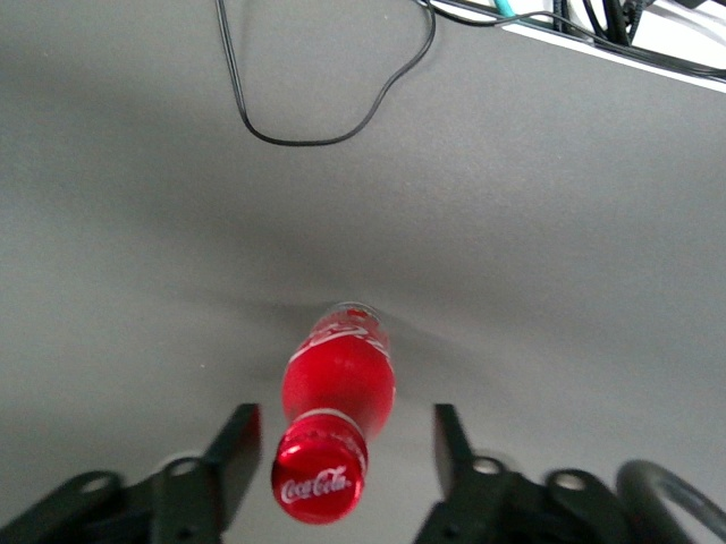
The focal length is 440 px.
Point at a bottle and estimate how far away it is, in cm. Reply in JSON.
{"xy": [338, 382], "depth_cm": 16.3}
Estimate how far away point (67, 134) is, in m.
0.294
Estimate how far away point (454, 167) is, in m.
0.297
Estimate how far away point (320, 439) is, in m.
0.121
